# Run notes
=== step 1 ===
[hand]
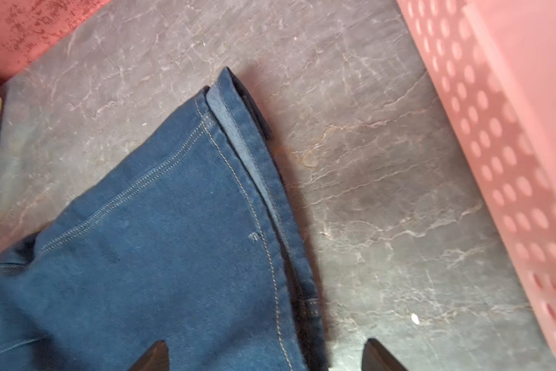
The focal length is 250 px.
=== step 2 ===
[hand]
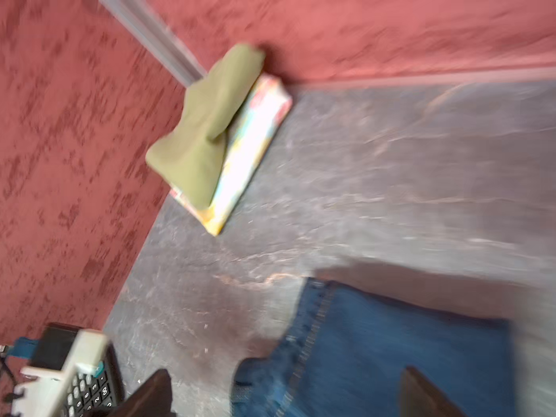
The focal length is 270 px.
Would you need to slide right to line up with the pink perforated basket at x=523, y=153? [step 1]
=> yep
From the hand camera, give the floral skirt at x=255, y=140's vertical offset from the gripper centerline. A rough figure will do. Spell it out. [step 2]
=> twenty-five millimetres up
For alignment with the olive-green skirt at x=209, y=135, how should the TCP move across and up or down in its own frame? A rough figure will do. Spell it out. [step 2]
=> one hundred six millimetres to the left / thirty-two millimetres up
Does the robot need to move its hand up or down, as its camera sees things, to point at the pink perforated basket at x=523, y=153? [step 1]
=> up
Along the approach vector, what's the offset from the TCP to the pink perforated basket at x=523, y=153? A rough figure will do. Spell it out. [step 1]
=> forty-four millimetres
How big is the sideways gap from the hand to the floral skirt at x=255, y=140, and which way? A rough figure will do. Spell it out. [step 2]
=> forty-one millimetres to the left
